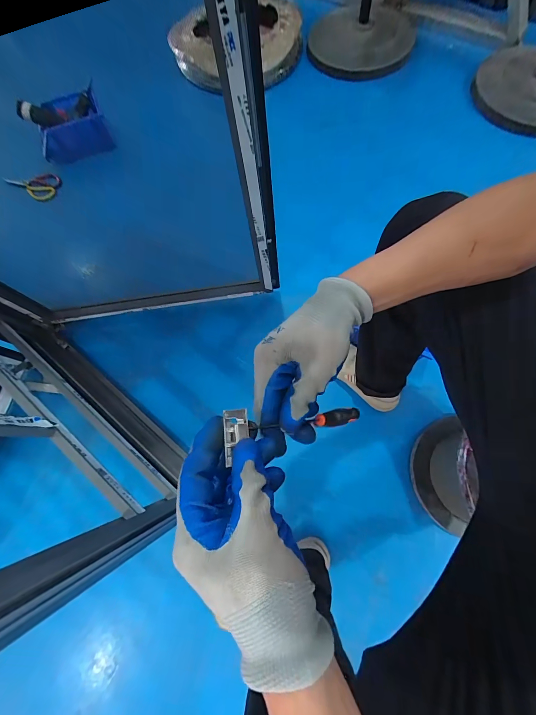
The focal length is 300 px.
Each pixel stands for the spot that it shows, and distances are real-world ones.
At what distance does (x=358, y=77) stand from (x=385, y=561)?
1.608 metres

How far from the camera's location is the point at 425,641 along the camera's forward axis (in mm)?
302

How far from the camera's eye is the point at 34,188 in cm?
100.4

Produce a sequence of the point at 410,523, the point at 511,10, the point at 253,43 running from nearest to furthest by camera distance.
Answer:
the point at 253,43 → the point at 410,523 → the point at 511,10

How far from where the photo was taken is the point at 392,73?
1.110 m

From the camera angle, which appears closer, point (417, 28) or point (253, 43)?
point (253, 43)

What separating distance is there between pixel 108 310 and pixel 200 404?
1.194 ft

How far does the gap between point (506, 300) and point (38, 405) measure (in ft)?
2.215

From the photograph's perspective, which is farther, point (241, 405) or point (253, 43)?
point (241, 405)

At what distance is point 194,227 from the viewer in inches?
48.96

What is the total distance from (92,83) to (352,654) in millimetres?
1690

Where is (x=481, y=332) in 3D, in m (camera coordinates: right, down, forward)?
(0.246, -0.028, 0.344)

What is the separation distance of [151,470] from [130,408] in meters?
0.244

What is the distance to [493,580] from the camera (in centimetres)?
33.1

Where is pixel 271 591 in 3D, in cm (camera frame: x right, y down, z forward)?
(0.2, 13.6, 17.4)

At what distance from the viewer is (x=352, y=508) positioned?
705mm

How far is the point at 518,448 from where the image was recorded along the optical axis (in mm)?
355

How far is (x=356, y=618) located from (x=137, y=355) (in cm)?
78.8

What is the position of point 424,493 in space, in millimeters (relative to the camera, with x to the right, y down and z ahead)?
(351, 305, 669)

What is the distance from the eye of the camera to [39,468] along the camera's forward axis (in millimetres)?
763

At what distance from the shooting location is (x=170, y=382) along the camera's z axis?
78.8 centimetres

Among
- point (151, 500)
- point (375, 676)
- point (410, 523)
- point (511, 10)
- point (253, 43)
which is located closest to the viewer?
point (375, 676)

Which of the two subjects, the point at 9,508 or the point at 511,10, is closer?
the point at 9,508
